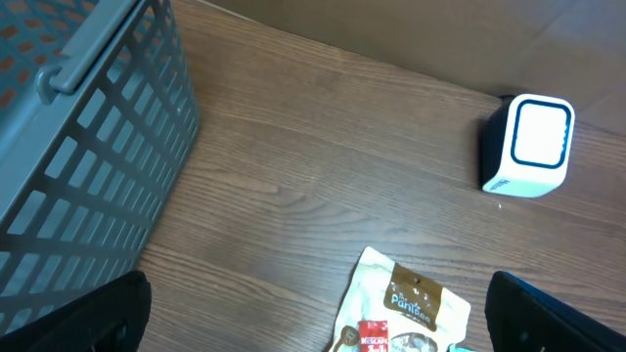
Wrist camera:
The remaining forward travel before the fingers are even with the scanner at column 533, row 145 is 31.3 centimetres.
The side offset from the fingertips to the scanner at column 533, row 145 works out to 28.4 centimetres right.
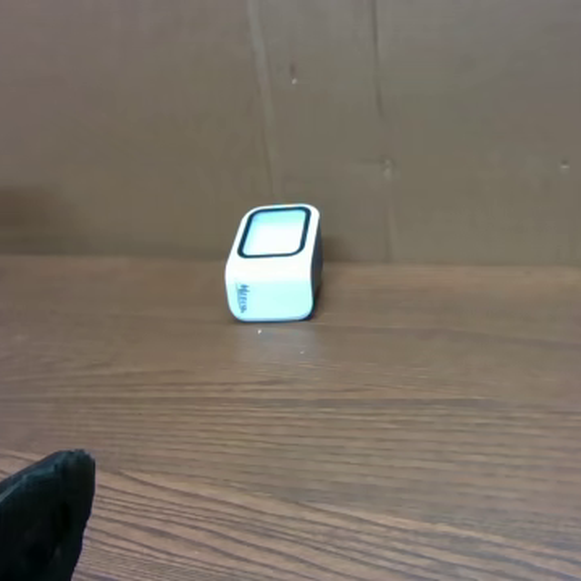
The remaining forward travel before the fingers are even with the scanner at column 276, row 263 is 41.5 centimetres.
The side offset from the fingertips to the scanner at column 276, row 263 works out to 7.2 centimetres left.
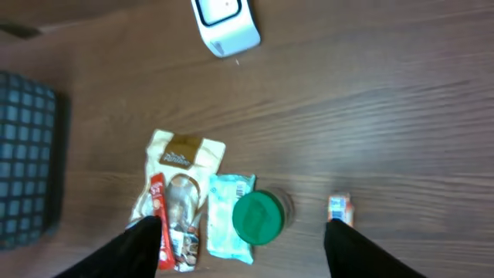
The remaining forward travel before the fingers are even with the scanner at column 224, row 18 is 36.0 centimetres.
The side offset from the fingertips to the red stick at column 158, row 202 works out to 15.0 centimetres left.
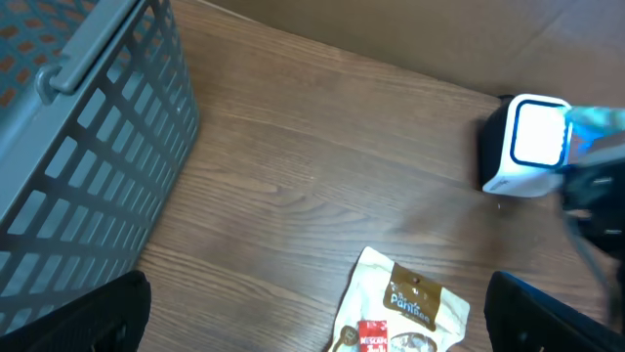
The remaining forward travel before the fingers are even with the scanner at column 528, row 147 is 31.0 centimetres.
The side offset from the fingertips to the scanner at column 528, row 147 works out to 27.7 centimetres right.
